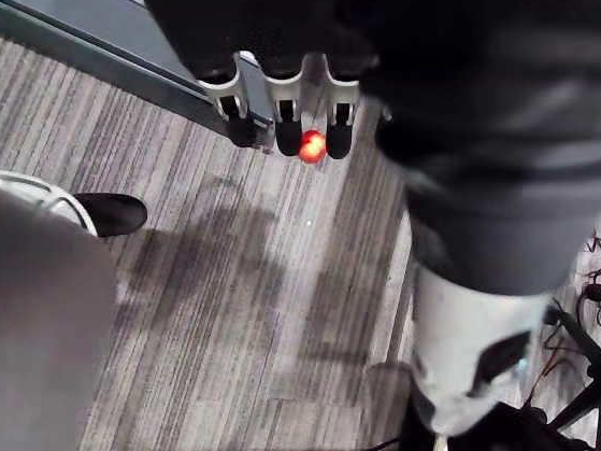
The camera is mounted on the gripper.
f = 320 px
The camera sees the spot at pixel 387,371 at a depth of 688 millimetres.
Measured from the camera, the spot at pixel 366,275 is 678 millimetres away.
Seen from the camera, of the spot at pixel 181,115 and the spot at pixel 52,382 the further one is the spot at pixel 181,115.
The spot at pixel 238,297 sits 593 millimetres from the camera.
In terms of distance to the camera, between the spot at pixel 9,335 and the spot at pixel 400,399 the larger belongs to the spot at pixel 400,399.
